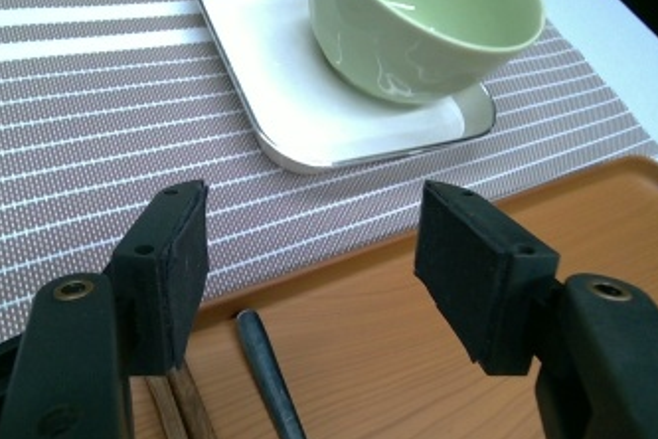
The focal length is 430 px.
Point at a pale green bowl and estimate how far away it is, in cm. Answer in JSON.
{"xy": [415, 34], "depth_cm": 17.8}
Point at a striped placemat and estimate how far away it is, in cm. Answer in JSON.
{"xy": [52, 103], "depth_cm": 18.3}
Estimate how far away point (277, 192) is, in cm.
19.7
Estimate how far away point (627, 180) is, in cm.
27.3
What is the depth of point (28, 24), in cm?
20.0
